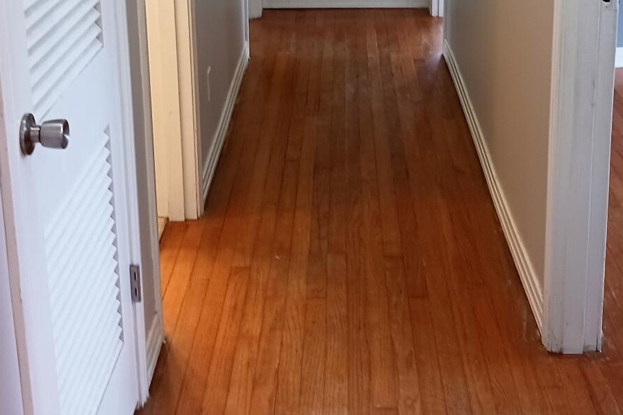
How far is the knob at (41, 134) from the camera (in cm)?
169.9
